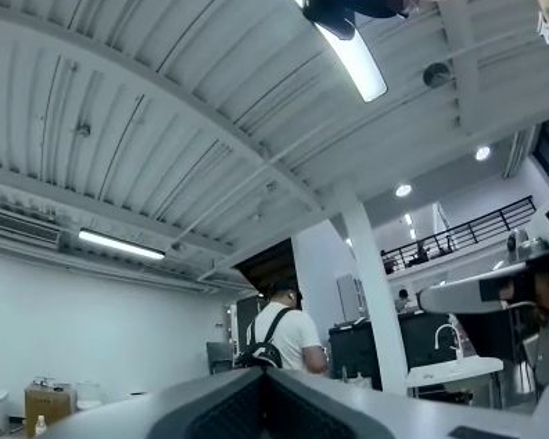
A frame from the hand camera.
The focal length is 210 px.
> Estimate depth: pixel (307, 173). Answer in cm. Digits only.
234.5
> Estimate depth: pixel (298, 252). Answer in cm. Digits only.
278.1
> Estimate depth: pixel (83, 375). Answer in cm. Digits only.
178.3
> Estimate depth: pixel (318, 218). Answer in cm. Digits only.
261.8
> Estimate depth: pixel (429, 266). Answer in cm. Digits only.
596.0
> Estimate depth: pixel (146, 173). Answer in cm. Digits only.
196.1
